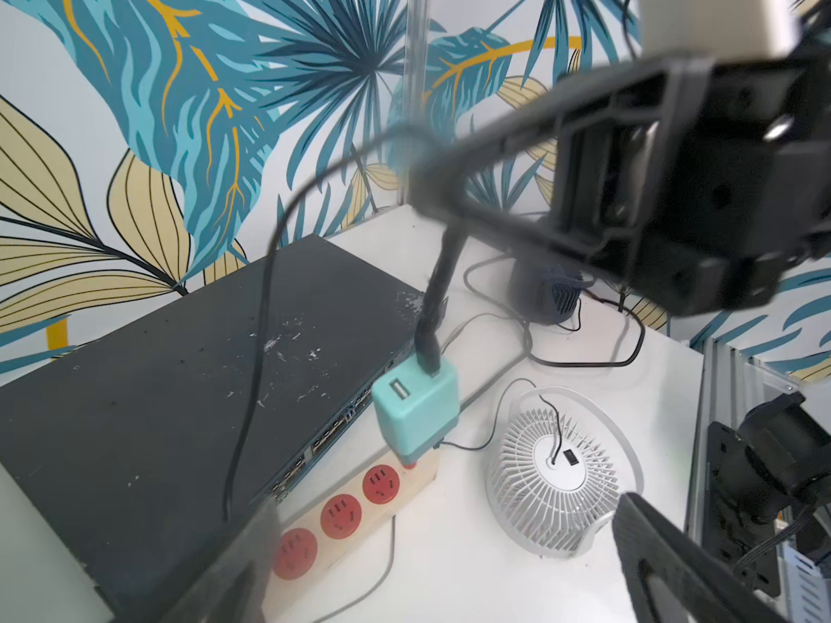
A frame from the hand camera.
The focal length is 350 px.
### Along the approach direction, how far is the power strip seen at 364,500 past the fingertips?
16.5 cm

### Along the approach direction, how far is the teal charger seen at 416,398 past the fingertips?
6.2 cm

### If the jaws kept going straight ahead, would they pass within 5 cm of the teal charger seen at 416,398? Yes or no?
yes

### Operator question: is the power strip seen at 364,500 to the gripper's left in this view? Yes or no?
yes

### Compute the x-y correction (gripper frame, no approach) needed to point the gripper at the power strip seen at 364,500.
left: 7.9 cm / down: 22.3 cm

